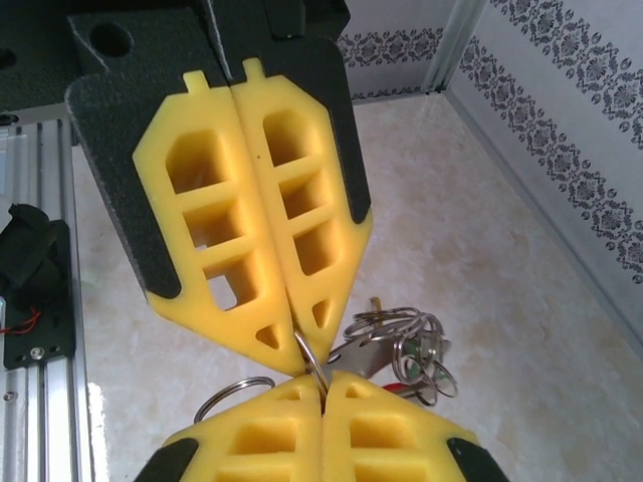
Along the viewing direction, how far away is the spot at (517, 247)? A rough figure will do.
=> 0.64 meters
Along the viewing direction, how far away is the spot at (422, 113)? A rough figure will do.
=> 0.79 meters
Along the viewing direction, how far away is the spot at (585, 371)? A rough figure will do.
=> 0.54 meters
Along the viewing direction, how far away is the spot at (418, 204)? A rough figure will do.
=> 0.66 meters
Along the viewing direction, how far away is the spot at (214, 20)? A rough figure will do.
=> 0.07 meters
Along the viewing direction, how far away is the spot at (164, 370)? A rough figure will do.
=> 0.47 meters
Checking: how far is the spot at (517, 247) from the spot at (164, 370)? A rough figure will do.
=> 0.55 meters
